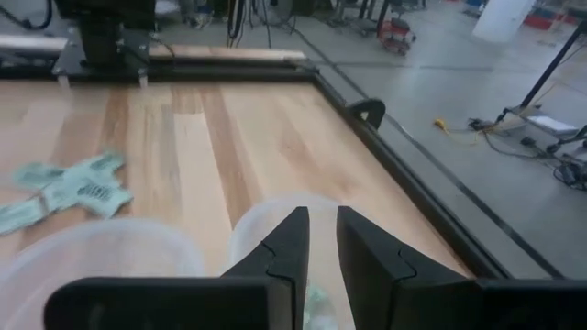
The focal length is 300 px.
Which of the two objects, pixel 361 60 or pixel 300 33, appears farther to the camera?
pixel 300 33

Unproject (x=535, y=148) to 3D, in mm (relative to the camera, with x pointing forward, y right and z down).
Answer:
(2514, 2050, -156)

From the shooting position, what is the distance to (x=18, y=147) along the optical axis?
33.1 cm

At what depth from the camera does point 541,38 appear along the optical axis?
180.97 inches

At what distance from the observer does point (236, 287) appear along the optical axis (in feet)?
0.117

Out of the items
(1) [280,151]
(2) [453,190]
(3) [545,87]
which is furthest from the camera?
(3) [545,87]

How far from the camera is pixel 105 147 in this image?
1.171 ft

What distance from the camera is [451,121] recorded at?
2682 millimetres

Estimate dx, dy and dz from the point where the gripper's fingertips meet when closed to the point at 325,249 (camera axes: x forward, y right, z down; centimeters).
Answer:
(18.8, 2.0, 6.4)

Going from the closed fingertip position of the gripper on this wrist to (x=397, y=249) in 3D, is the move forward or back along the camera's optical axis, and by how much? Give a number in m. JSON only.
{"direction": "back", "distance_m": 0.037}

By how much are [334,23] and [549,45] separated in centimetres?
334.3

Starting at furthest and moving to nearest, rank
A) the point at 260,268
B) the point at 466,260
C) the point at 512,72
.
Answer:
1. the point at 512,72
2. the point at 466,260
3. the point at 260,268

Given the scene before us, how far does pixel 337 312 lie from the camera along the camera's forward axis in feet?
0.814

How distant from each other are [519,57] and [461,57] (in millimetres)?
1244

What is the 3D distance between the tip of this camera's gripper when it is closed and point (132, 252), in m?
0.139

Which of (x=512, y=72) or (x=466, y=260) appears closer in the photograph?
(x=466, y=260)

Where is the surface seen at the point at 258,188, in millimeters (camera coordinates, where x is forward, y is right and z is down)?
(348, -42, 26)

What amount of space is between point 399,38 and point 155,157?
174.14 inches

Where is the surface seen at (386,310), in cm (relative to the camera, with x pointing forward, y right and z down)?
(6.4, 2.0, 3.1)

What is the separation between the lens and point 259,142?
1.381ft

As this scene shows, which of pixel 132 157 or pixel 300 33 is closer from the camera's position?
pixel 132 157

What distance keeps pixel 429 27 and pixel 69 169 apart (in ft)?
20.177

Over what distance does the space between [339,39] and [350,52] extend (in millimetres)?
448

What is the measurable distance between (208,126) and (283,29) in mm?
3813

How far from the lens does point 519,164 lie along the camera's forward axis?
2294mm

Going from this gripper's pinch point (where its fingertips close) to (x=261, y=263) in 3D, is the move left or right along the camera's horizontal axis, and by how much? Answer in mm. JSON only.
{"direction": "left", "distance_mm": 18}

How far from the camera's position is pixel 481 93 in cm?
335.1
